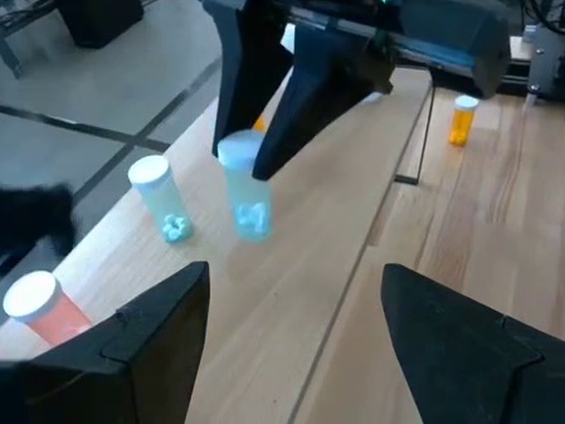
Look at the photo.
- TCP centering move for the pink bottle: left 12 centimeters, then down 5 centimeters
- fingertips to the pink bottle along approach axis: 7 centimeters
